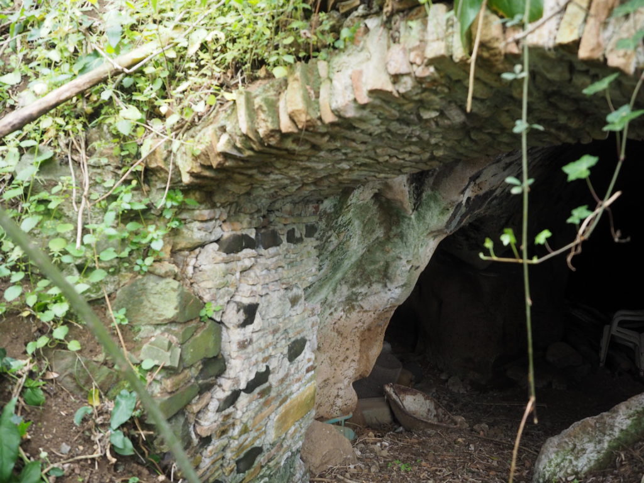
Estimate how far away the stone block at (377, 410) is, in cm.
465.6
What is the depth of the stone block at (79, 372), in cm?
196.4
